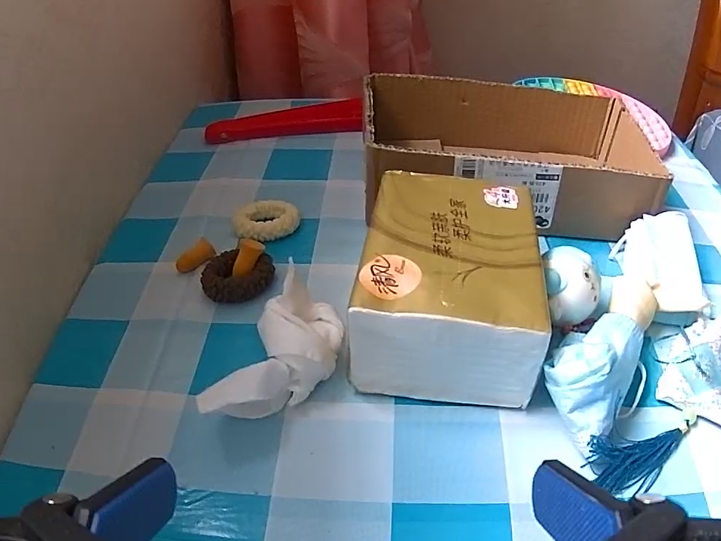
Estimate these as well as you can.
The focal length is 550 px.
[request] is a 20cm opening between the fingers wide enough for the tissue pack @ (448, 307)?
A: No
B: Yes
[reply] B
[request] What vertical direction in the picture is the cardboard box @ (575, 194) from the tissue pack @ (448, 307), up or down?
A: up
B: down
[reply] A
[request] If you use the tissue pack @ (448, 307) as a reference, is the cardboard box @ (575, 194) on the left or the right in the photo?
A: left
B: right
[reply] B
